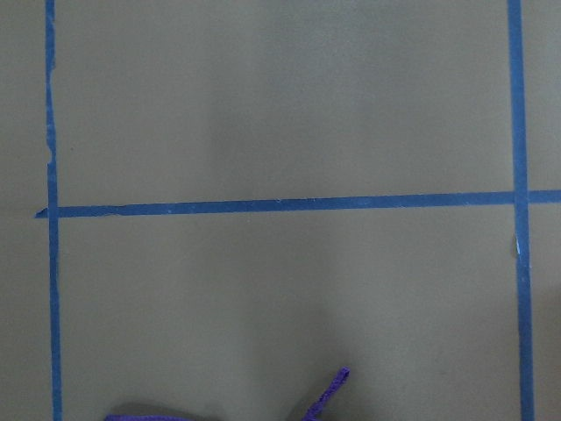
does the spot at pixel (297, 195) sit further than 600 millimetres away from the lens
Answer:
No
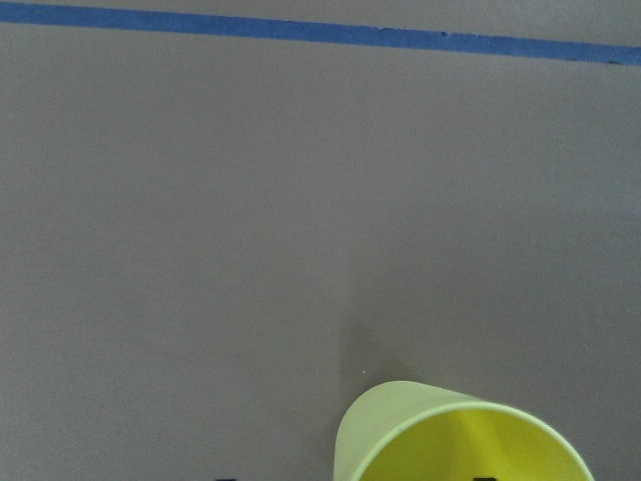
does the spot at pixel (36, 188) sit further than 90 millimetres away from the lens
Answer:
Yes
